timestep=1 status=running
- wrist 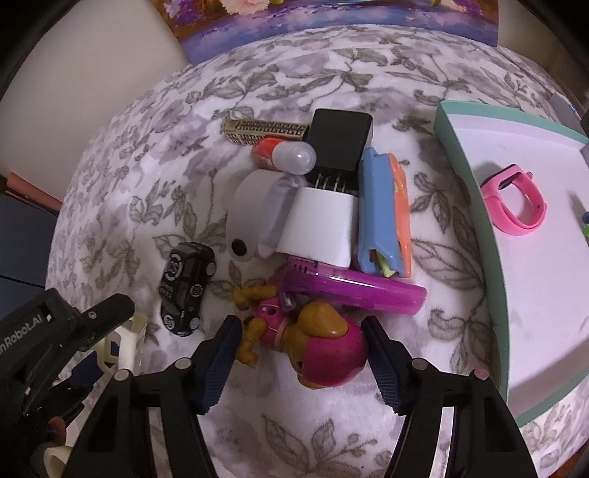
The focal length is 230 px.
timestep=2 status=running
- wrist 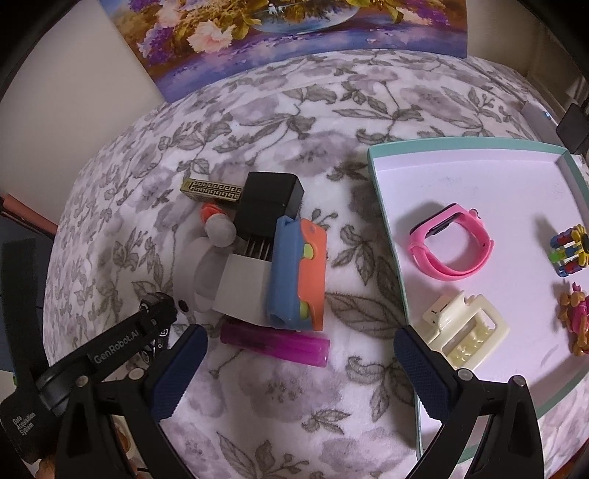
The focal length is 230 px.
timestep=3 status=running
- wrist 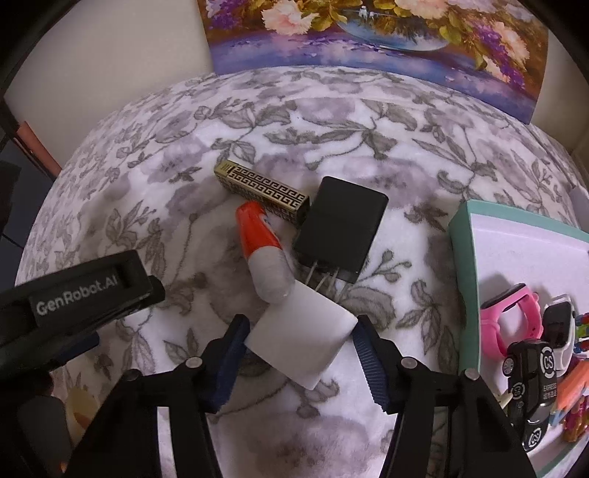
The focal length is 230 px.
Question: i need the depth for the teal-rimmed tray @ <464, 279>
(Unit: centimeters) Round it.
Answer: Around 11 cm

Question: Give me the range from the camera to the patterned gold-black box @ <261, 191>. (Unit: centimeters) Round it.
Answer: Around 14 cm

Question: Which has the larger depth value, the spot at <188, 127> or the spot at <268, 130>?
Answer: The spot at <188, 127>

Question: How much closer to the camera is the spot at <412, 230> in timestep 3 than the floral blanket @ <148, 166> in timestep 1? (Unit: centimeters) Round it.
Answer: 8 cm

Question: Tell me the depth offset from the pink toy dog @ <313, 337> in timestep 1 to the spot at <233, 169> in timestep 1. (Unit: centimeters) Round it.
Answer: Around 9 cm

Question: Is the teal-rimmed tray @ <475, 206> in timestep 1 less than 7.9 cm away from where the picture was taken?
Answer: No

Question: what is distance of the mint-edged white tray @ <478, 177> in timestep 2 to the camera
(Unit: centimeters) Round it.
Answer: Around 15 cm

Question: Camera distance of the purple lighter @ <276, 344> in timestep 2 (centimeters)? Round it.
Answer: Around 14 cm

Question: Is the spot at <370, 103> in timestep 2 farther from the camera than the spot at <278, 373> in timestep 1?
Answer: Yes

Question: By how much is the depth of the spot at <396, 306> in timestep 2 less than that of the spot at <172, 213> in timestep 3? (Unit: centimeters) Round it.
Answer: 3 cm

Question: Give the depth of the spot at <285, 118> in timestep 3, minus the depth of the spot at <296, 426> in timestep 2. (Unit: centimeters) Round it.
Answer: 7 cm

